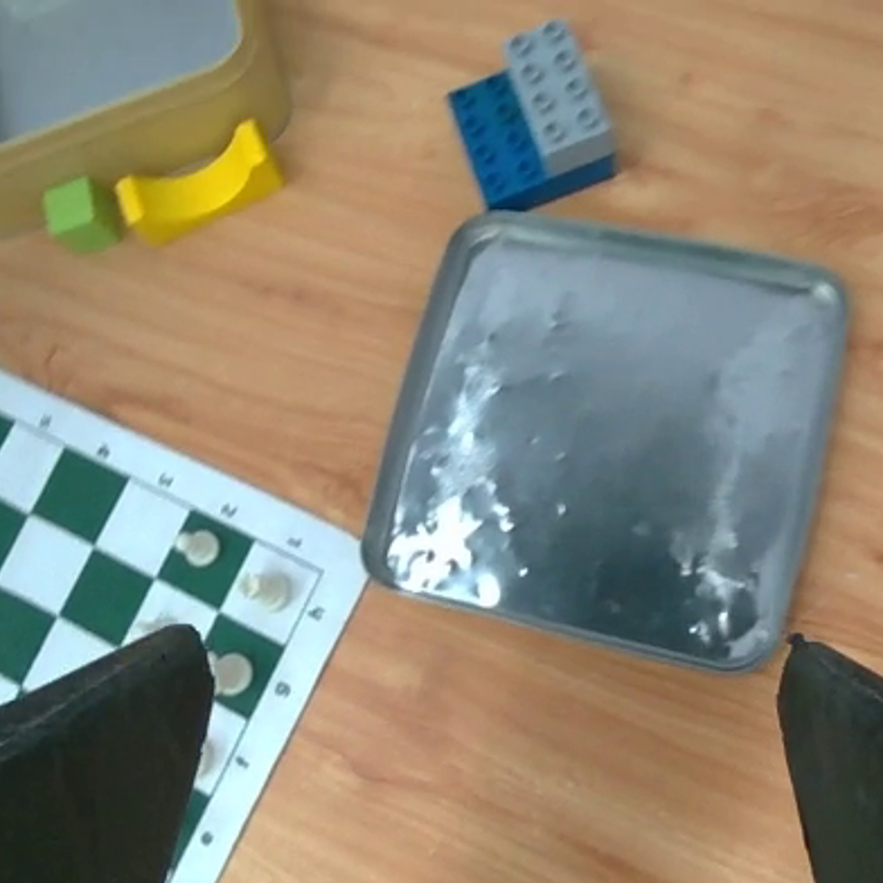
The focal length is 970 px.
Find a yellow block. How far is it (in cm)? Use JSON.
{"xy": [170, 203], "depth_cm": 47.9}
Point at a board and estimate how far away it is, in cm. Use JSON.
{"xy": [37, 519], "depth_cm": 47.0}
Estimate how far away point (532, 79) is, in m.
0.43
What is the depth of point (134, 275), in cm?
49.1
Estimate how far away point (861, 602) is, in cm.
40.6
